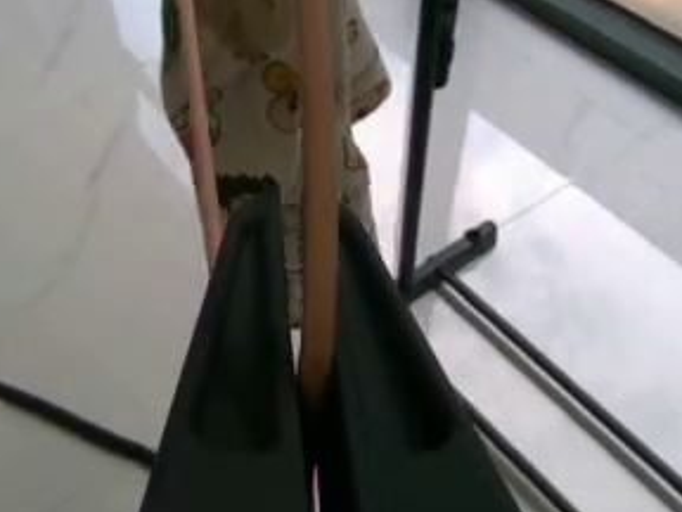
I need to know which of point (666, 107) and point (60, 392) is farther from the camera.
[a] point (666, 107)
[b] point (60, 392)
a
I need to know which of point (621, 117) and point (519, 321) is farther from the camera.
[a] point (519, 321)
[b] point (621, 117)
b
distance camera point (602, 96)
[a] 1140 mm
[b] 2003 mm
a
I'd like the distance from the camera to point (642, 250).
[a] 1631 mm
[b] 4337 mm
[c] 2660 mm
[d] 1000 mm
d
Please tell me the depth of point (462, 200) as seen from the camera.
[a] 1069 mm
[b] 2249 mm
a
